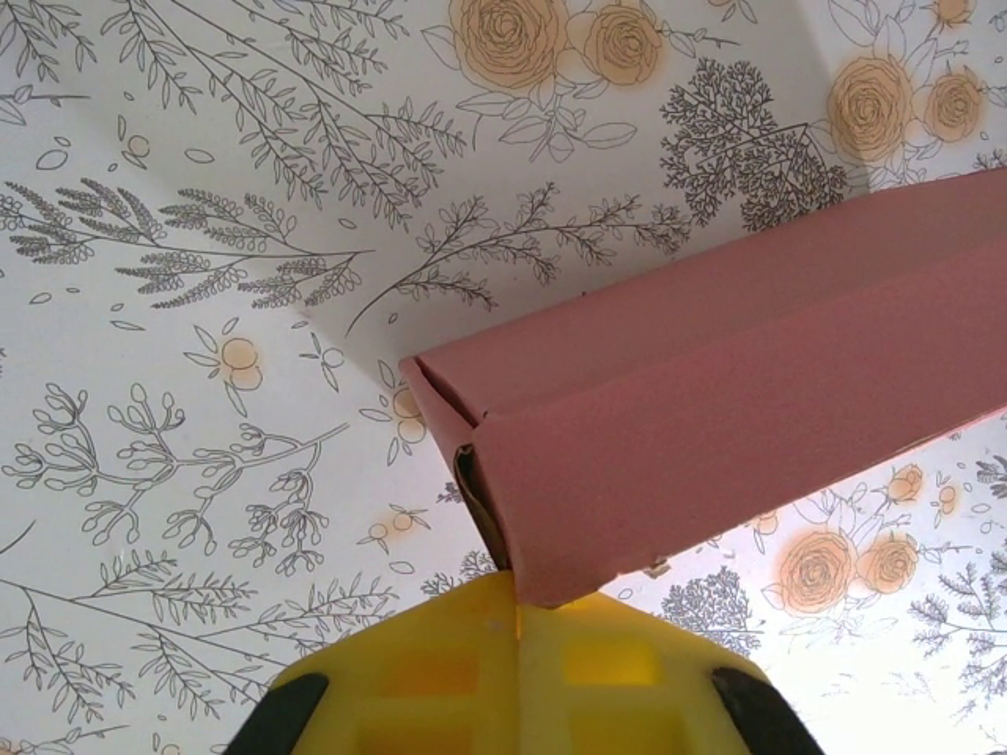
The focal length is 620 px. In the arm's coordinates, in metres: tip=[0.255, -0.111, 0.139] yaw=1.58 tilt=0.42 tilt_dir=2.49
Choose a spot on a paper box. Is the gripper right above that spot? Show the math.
Paper box: pixel (767, 384)
Where the gripper would land: (421, 432)
Gap right in the picture ~ 0.052 m
Gap up in the picture ~ 0.030 m
Picture right, in the arm's axes = (cos(yaw), sin(yaw)) = (cos(1.58), sin(1.58)) = (-0.009, 1.000)
Picture up, in the arm's axes = (-sin(yaw), cos(yaw)) = (-1.000, -0.009)
Move = gap right * picture right + gap up * picture up = 0.052 * (-0.009, 1.000) + 0.030 * (-1.000, -0.009) = (-0.030, 0.052) m
New position = tip + move = (0.255, -0.111) + (-0.030, 0.052) = (0.225, -0.059) m
Distance to move = sqrt((-0.030)**2 + 0.052**2) = 0.060 m
Lined up (within 0.02 m)? 0.060 >= 0.02, so no
